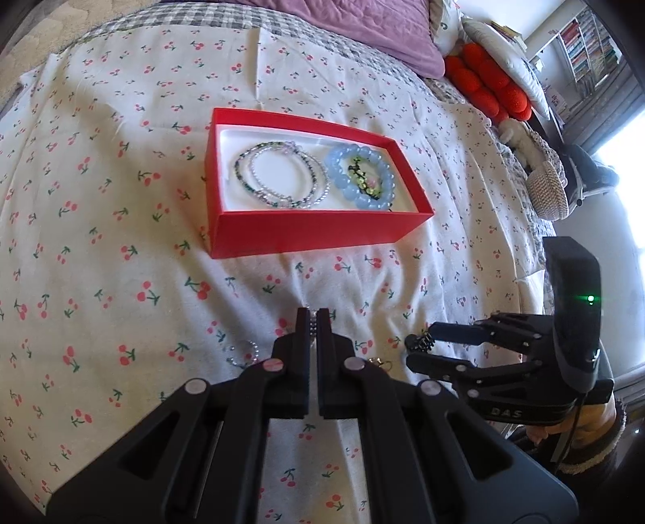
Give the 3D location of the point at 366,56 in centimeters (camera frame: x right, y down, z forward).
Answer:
(10.6, -38.0, 35.8)

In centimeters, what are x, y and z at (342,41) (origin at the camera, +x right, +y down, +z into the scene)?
(6.1, -42.1, 35.5)

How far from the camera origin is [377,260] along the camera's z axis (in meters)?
0.218

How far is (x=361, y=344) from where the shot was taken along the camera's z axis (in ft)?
0.611

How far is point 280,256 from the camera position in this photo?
181 millimetres

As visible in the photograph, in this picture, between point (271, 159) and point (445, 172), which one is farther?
point (445, 172)

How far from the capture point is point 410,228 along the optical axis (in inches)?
8.50

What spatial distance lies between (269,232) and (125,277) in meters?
0.100

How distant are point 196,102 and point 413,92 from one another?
0.404 m

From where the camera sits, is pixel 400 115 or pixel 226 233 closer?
pixel 226 233

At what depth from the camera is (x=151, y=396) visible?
0.107 metres

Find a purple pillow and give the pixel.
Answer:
[343, 28]

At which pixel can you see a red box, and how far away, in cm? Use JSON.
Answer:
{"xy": [315, 236], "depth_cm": 17.2}

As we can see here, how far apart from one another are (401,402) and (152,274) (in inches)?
6.00

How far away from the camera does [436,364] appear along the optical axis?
0.150 meters

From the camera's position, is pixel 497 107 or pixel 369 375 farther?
pixel 497 107

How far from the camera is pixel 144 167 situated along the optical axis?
141mm

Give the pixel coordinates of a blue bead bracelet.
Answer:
(363, 177)

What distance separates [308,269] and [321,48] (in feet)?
1.112

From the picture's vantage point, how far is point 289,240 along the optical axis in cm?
16.5
